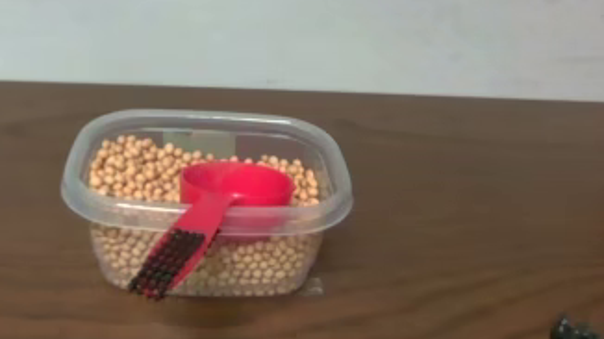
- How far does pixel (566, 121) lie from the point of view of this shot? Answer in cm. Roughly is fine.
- It's about 65 cm away.
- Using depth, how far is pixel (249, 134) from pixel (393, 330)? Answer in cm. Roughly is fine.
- About 15 cm, straight-line.
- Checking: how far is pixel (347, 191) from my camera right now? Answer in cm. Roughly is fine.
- Approximately 33 cm.
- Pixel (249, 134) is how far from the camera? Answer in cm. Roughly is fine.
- It's 40 cm away.
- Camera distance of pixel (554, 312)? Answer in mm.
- Roughly 382 mm from the viewpoint.
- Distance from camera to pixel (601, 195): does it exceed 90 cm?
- no
